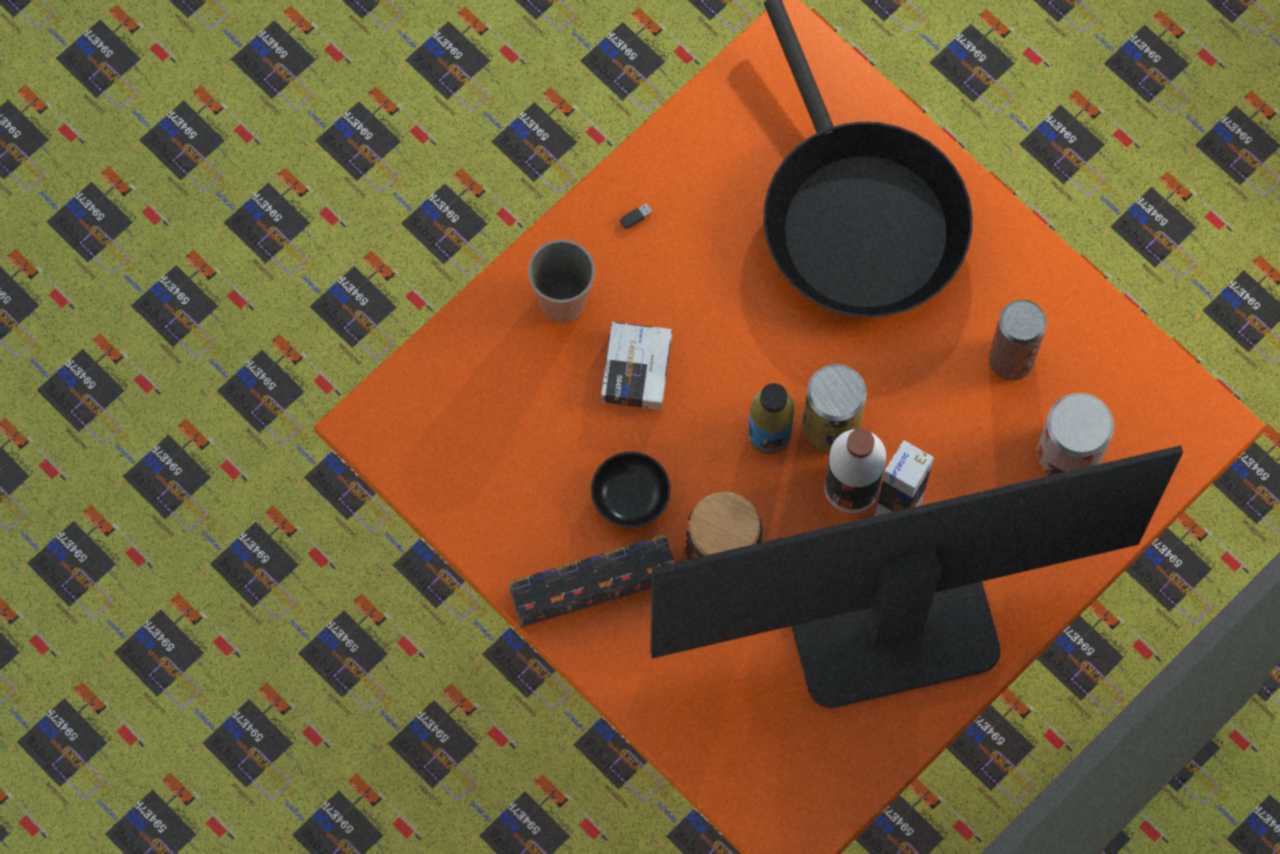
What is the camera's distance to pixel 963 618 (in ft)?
13.467

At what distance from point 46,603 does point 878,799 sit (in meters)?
1.417

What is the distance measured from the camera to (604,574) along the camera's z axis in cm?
408.7

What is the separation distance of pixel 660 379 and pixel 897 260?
314mm

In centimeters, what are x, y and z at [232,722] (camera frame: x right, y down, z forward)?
(-54.5, 39.5, 492.3)

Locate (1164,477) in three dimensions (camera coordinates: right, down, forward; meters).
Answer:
(0.541, 0.052, 3.804)

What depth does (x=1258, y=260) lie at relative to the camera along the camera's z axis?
16.831ft

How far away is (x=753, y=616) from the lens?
12.929ft

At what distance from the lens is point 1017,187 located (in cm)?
516.2

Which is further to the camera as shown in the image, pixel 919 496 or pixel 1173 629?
pixel 1173 629

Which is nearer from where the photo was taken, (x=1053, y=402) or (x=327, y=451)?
(x=1053, y=402)

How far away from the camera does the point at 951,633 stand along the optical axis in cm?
409.9

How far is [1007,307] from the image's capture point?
13.407 ft

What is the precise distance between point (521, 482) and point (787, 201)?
0.454 meters

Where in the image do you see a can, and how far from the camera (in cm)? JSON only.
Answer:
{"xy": [1075, 434], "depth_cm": 406.6}

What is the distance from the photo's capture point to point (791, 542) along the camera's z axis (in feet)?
12.127

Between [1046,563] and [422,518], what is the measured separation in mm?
701

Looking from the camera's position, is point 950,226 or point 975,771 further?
point 975,771
